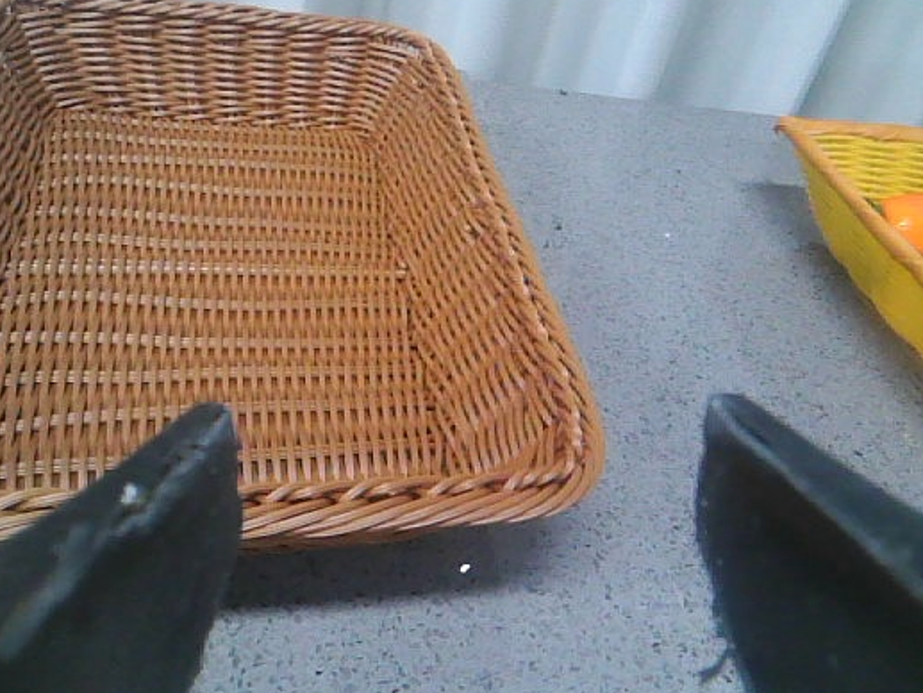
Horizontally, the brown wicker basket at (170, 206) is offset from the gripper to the left.
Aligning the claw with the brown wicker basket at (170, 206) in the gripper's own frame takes 14 cm left and 5 cm down.
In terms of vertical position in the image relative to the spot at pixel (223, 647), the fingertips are further up.
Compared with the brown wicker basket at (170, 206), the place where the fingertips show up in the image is lower.
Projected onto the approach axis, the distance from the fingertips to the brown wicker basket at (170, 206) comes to 30 cm.
